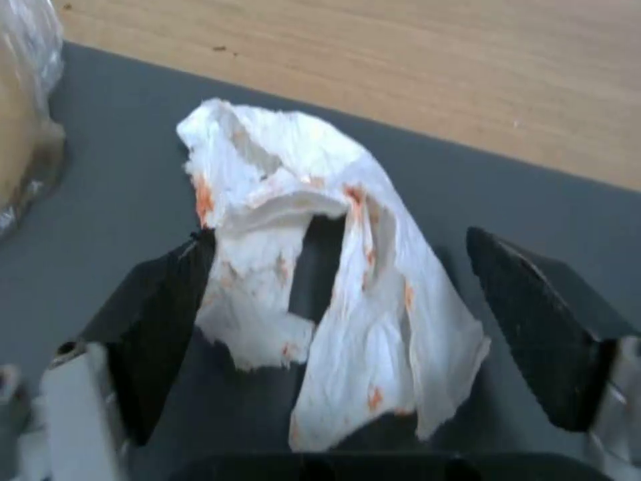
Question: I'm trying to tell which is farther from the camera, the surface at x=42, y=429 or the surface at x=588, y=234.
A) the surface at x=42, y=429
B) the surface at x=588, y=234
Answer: B

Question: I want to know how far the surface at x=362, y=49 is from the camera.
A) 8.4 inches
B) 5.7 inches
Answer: A

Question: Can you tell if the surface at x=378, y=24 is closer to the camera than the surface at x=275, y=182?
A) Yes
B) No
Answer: B

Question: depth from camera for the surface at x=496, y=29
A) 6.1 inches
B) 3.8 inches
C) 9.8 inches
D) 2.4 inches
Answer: C

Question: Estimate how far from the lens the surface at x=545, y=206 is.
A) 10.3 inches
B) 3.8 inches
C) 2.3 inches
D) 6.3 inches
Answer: D

